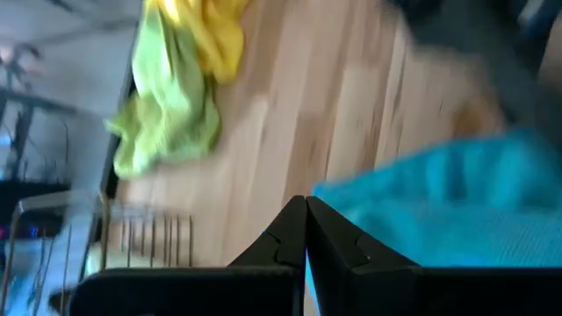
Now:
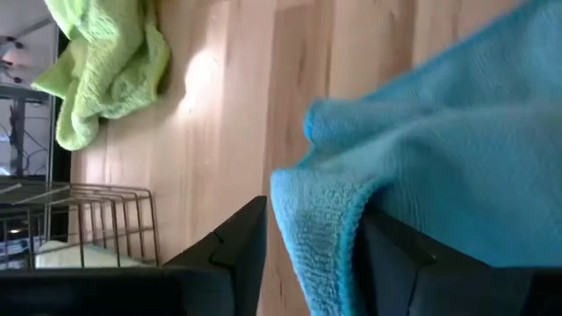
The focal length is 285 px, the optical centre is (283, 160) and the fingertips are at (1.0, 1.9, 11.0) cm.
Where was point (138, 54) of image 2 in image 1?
[198, 120]
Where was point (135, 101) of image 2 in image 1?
[191, 152]
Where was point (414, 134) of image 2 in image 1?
[370, 213]
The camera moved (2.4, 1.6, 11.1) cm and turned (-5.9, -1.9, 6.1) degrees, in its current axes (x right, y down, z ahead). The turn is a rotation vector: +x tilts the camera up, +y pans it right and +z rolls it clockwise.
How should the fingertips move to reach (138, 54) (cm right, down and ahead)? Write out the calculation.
Same point in image 1: (198, 120)
Lens distortion: small
Corrected for the turn = (198, 120) rotated by (5.9, 1.9, -6.1) degrees = (201, 99)
Disparity in x = 201 − 138 = 63 px
Pixels from centre = 201 − 283 = -82 px
Depth = (focal length × move right − pixels from centre × move ahead) ÷ disparity = (285 × 2.4 − (-82) × 11.1) ÷ 63 = (684 − (-910.2)) ÷ 63 = 1594.2 ÷ 63 = 25.3 cm
Right of the camera ≈ -13.1 cm
Down from the camera ≈ -9.4 cm
Offset = (right, down, depth) − fingertips = (-13.1, -9.4, 25.3) − (1.0, 1.9, 11.0) = (-14.1, -11.3, 14.3) cm
Would closing now pinch that exact spot? no
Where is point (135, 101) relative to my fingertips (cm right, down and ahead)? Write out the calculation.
Same point in image 1: (191, 152)
Lens distortion: small
Corrected for the turn = (191, 152) rotated by (5.9, 1.9, -6.1) degrees = (199, 132)
Disparity in x = 199 − 135 = 64 px
Pixels from centre = 199 − 283 = -84 px
Depth = (focal length × move right − pixels from centre × move ahead) ÷ disparity = (285 × 2.4 − (-84) × 11.1) ÷ 64 = (684 − (-932.4)) ÷ 64 = 1616.4 ÷ 64 = 25.3 cm
Right of the camera = (x − centre x) × depth ÷ focal length = (135 − 283) × 25.3 ÷ 285 = -13.1 cm
Down from the camera = (y − centre y) × depth ÷ focal length = (101 − 160) × 25.3 ÷ 285 = -5.2 cm
Offset = (right, down, depth) − fingertips = (-13.1, -5.2, 25.3) − (1.0, 1.9, 11.0) = (-14.1, -7.1, 14.3) cm
Would closing now pinch that exact spot? no
